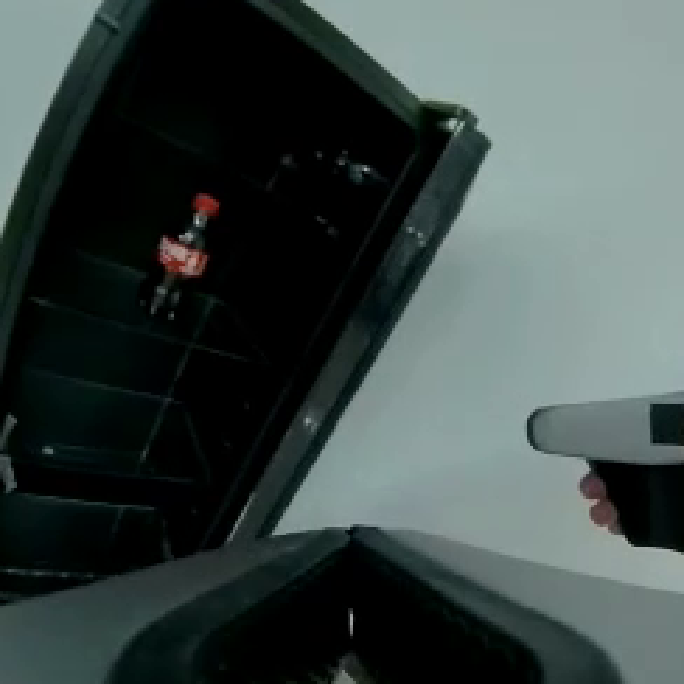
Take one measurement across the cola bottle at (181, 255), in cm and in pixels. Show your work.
True span: about 16.6 cm
Opposite edges: (159, 318), (204, 194)
Span in the image = sqrt((204 - 159)^2 + (318 - 194)^2) = 132 px
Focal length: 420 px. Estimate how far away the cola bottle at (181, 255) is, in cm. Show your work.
Depth = focal length * true span / span in the image = 420 * 16.6 / 132 = 52.8 cm
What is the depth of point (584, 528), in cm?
64.2
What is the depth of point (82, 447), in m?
0.745
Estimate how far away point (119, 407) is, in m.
0.753
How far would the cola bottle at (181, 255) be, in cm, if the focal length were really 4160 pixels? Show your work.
Depth = focal length * true span / span in the image = 4160 * 16.6 / 132 = 523.2 cm
